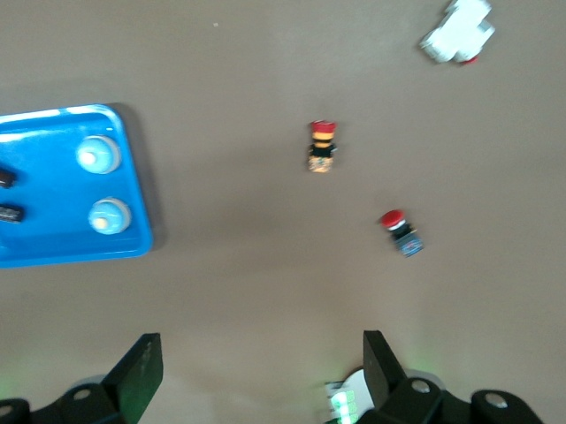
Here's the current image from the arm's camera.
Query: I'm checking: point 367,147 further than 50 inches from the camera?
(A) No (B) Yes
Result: A
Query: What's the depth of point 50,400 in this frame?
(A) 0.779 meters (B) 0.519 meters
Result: A
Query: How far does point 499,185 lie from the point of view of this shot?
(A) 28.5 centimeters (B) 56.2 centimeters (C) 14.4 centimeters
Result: B
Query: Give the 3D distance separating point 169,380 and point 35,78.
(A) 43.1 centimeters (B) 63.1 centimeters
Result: B
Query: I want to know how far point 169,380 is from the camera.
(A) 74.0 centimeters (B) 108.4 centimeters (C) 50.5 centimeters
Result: A
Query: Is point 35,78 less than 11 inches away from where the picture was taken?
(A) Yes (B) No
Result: B
